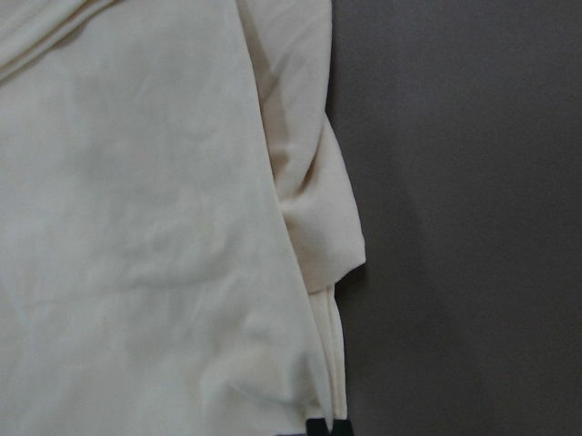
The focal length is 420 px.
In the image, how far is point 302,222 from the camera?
176 millimetres

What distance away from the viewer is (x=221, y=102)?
7.26 inches

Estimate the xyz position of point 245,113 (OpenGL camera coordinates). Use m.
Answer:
(-0.020, 0.045, -0.182)

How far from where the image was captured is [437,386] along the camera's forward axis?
17.1 centimetres

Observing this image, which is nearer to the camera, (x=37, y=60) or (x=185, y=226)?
(x=185, y=226)

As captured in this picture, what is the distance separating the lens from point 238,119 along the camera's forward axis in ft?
0.599

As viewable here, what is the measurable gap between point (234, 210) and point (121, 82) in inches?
3.31

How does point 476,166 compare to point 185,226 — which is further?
point 185,226

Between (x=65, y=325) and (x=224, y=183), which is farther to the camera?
(x=65, y=325)

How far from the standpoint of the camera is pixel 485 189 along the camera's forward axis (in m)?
0.167

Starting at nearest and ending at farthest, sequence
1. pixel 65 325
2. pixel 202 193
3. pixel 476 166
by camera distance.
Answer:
pixel 476 166 → pixel 202 193 → pixel 65 325

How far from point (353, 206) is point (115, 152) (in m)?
0.115

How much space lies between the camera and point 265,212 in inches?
7.09

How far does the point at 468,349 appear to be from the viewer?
168 mm

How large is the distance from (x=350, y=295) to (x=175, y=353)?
8.6cm

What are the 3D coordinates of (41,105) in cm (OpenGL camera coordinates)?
(-12.7, 5.6, -21.2)

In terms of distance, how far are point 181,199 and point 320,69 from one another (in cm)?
8.4

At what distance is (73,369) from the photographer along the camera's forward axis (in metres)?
0.210

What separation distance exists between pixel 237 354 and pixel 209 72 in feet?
0.410

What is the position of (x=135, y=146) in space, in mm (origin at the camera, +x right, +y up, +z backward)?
(-73, 33, -197)

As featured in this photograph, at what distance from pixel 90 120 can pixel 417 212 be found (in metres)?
0.159

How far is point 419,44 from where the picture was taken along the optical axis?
0.173 metres

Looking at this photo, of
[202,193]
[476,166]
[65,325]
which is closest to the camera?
[476,166]
